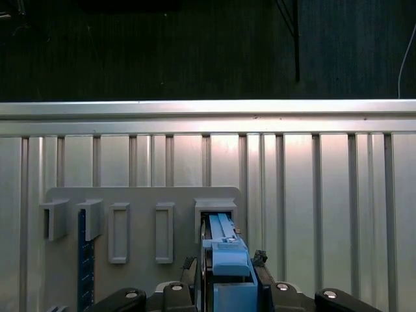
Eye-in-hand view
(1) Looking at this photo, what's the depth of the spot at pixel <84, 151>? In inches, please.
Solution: Around 10.8 in.
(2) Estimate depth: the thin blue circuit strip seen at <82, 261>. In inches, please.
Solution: 9.5 in or so.
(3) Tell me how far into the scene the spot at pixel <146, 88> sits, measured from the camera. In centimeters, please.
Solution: About 108.3 cm from the camera.
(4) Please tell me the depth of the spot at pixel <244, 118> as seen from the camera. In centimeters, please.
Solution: Maybe 27.9 cm.
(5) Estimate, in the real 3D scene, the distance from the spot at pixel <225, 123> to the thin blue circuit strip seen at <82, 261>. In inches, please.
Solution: 7.7 in
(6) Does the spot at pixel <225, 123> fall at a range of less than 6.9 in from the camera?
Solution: No.
